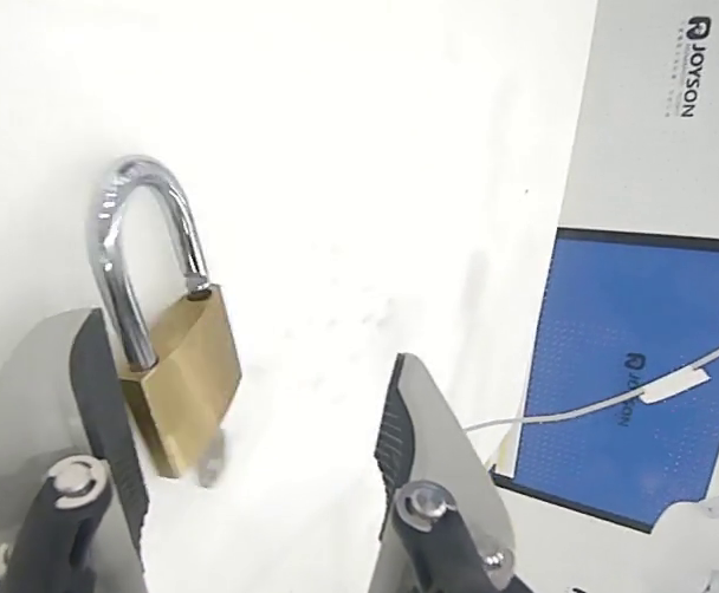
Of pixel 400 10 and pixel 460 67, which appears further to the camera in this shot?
pixel 460 67

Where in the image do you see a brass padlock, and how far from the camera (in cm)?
(180, 392), 13.7 cm

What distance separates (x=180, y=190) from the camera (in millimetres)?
148

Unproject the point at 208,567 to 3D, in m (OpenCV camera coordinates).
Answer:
(-0.055, 0.100, 0.193)

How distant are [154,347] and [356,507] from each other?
0.203m

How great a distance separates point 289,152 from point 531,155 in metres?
0.315

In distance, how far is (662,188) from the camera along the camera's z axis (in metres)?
2.710

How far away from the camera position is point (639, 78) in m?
2.667

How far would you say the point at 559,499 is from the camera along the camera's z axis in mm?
3212

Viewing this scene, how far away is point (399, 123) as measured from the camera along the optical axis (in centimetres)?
25.7

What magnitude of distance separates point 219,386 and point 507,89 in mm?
300

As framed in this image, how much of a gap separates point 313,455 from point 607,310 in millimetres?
2922

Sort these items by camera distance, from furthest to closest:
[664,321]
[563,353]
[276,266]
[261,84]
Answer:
[563,353]
[664,321]
[276,266]
[261,84]

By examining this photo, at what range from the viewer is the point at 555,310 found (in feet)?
9.976

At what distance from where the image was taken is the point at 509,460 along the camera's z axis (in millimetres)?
3375

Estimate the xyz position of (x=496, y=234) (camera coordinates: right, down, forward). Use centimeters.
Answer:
(9.4, -4.2, 42.4)

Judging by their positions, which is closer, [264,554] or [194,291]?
[194,291]

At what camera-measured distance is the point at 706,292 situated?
267.7cm
